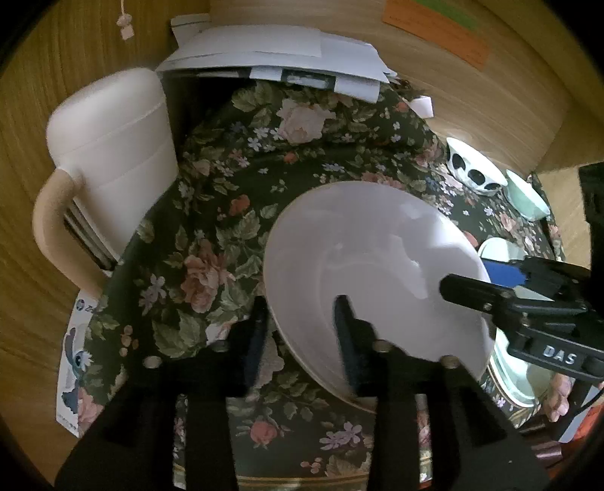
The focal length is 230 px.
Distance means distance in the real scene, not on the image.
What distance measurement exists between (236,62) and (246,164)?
0.377ft

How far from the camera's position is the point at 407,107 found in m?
0.228

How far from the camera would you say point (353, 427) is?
0.365 ft

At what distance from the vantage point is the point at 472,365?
0.090m

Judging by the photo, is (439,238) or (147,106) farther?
(439,238)

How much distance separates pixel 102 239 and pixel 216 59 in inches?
6.58

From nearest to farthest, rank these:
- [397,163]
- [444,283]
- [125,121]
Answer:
1. [125,121]
2. [444,283]
3. [397,163]

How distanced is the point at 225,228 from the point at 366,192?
0.374 feet

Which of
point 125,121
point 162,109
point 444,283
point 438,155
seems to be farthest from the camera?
point 438,155

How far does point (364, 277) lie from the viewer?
14.6 centimetres

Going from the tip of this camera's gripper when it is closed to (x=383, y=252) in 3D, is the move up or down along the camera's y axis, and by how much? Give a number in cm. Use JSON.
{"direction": "up", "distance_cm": 2.8}

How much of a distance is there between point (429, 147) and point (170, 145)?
34.0 centimetres

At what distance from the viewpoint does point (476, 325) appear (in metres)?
0.109

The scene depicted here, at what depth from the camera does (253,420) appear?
0.345ft

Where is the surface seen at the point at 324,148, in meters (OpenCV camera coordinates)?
(0.029, -0.115, 0.265)

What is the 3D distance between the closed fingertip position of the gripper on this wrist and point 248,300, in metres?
0.038

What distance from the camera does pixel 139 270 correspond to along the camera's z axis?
104 mm

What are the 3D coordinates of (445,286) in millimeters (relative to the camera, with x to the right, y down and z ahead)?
(93, 28, 126)

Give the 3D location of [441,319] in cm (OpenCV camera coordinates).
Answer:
(9.4, 5.1, 12.9)

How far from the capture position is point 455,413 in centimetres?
4.1

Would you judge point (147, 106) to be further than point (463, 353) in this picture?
No

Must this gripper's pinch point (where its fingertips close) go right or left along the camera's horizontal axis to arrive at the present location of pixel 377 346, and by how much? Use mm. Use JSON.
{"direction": "right", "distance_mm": 27}

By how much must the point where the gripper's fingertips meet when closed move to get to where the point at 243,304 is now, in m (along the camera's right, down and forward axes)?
(-0.037, 0.005, 0.014)

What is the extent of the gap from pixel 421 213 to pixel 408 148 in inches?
7.31

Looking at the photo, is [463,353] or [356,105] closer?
[463,353]

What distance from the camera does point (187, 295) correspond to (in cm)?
14.4
